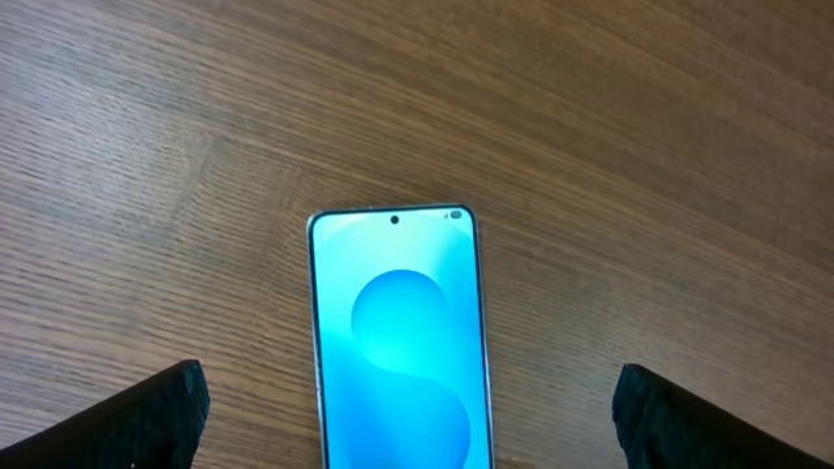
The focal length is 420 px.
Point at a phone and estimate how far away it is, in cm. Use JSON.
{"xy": [395, 255], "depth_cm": 17.6}
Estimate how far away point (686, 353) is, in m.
0.214
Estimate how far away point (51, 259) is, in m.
0.157
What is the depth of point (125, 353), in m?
0.161
